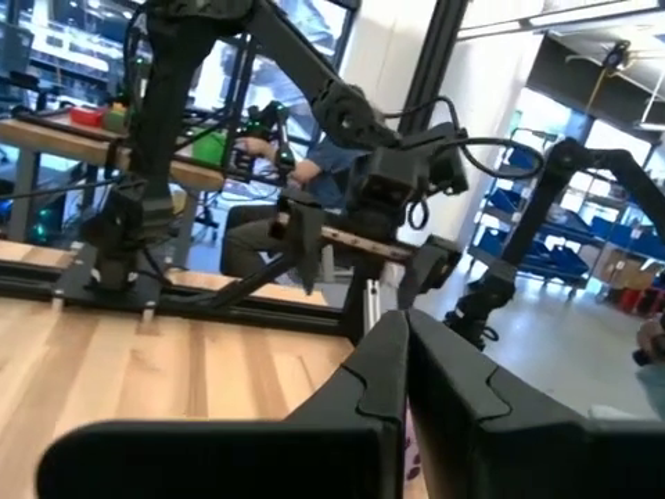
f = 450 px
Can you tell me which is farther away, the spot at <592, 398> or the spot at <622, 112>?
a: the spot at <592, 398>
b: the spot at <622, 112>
b

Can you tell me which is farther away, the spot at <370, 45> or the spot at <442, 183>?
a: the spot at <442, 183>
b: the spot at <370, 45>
b

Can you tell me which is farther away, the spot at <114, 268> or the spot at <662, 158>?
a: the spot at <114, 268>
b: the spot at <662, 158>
b

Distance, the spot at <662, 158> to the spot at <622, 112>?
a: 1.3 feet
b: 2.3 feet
b

